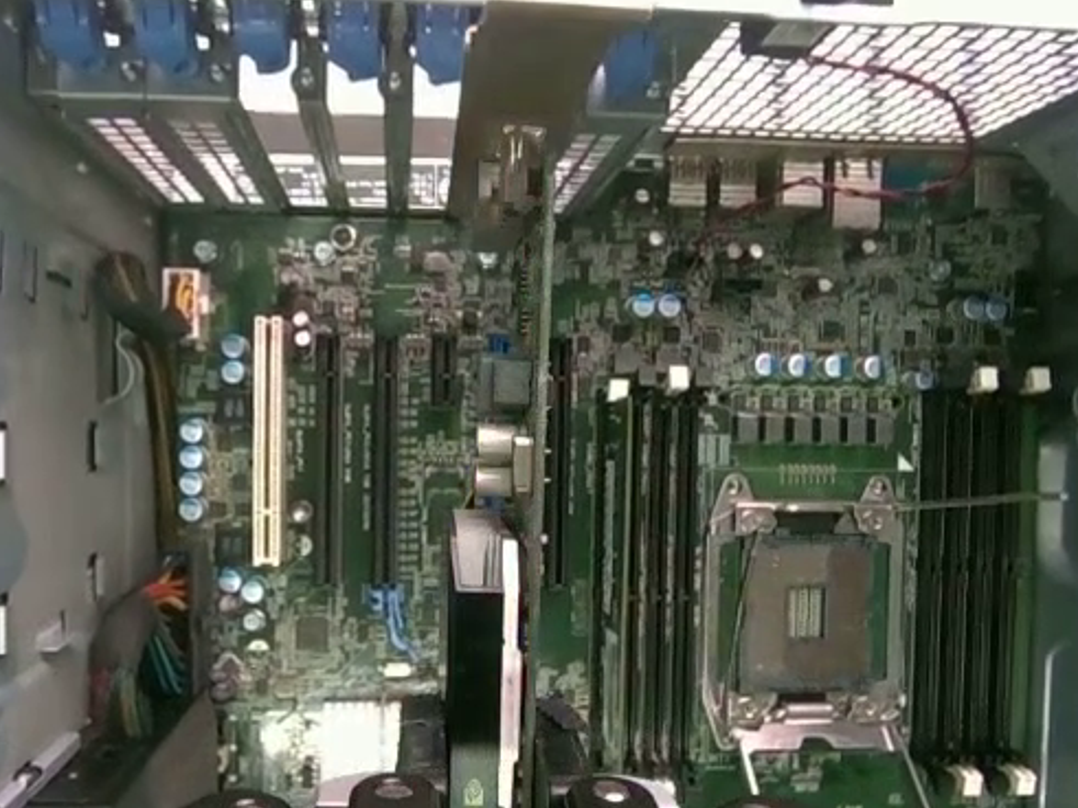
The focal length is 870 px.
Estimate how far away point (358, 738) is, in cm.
31.1
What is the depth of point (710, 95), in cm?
24.5
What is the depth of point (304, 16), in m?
0.194
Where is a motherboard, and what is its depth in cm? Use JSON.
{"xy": [782, 449], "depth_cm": 32.0}
